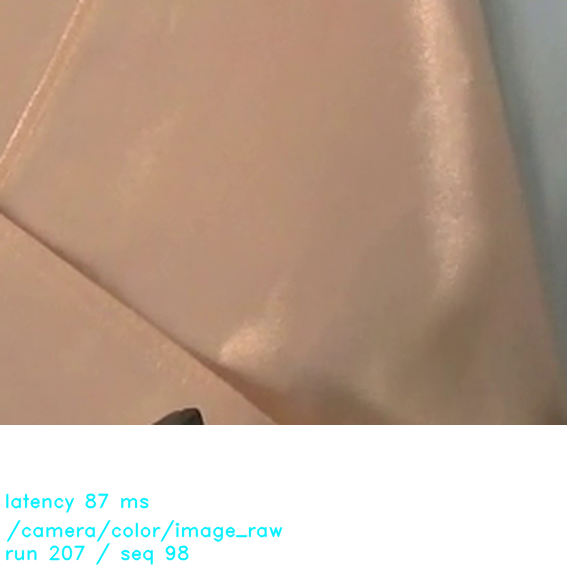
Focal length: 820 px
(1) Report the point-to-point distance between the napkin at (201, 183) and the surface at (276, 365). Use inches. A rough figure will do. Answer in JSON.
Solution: {"result_in": 2}
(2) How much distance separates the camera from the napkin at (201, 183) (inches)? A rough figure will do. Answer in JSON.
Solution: {"result_in": 8}
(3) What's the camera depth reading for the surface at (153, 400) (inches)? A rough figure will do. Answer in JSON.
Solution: {"result_in": 8}
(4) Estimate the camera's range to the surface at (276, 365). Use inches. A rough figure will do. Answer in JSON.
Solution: {"result_in": 7}
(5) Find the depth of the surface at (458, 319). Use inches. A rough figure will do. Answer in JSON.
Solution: {"result_in": 6}
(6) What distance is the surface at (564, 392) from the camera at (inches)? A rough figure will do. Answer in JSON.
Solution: {"result_in": 6}
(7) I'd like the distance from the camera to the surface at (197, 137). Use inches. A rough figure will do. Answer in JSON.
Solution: {"result_in": 8}
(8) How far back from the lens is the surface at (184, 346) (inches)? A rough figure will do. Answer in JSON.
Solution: {"result_in": 8}
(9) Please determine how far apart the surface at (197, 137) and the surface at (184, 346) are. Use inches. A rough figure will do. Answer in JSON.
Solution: {"result_in": 2}
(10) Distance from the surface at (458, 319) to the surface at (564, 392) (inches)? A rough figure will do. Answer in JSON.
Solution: {"result_in": 1}
